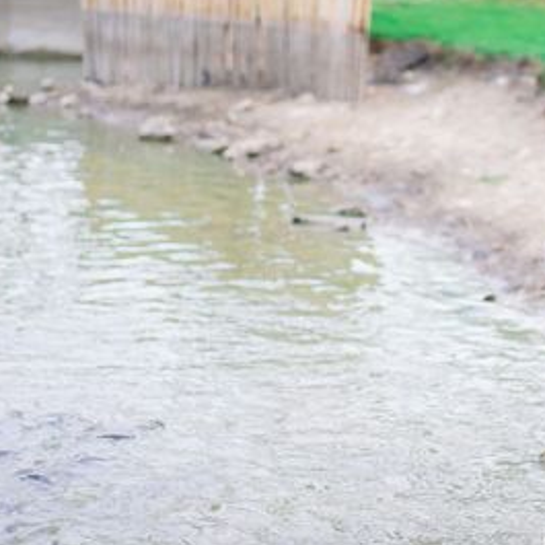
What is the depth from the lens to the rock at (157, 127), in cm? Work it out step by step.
Edge pixels: (137, 129), (177, 129)
Physical size across the view ≈ 38.7 cm
Apparent size = 177 - 137 = 40 px
Focal length ≈ 1580 px
Distance = focal length × physical size / apparent size = 1580 × 38.7 / 40 = 1528.7 cm
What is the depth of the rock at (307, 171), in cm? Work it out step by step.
Edge pixels: (286, 168), (324, 168)
Physical size across the view ≈ 31.8 cm
Apparent size = 324 - 286 = 38 px
Distance = focal length × physical size / apparent size = 1580 × 31.8 / 38 = 1322.2 cm
